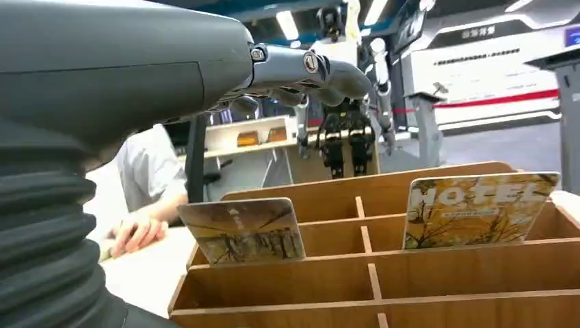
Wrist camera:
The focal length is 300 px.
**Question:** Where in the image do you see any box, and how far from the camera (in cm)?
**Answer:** (438, 270), 11.9 centimeters

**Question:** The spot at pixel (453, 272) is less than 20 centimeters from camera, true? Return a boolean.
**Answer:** True

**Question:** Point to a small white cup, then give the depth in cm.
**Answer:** This photo doesn't show any small white cup.

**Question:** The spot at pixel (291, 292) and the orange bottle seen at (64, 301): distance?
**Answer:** No orange bottle in view, so I can't say.

